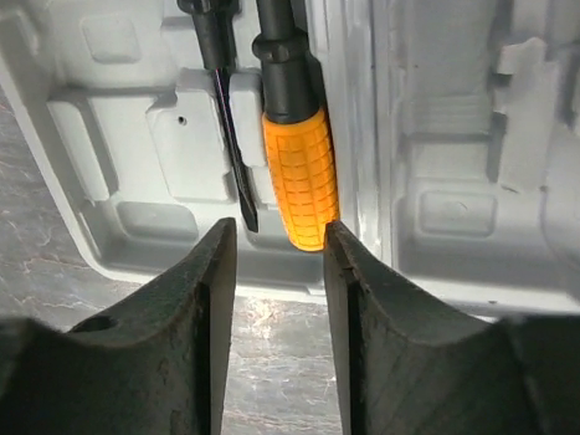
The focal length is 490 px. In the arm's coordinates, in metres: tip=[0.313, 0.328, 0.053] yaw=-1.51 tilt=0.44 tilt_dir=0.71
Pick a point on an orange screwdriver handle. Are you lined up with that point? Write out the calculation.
Orange screwdriver handle: pixel (297, 147)
Where the gripper would land: (291, 203)
Gap right in the image ≈ 0.002 m
Gap up in the image ≈ 0.021 m
Image right, in the arm's axes = (cos(yaw), sin(yaw)) = (cos(-1.51), sin(-1.51)) = (0.061, -0.998)
Image up, in the arm's axes = (-sin(yaw), cos(yaw)) = (0.998, 0.061)
Move = gap right × image right + gap up × image up = 0.002 × (0.061, -0.998) + 0.021 × (0.998, 0.061) = (0.021, -0.001) m
Target = tip + move = (0.313, 0.328) + (0.021, -0.001) = (0.334, 0.327) m
Length of the move = √(0.021² + (-0.001)²) = 0.021 m
Lined up (within 0.02 m)? 0.021 ≥ 0.02, so no
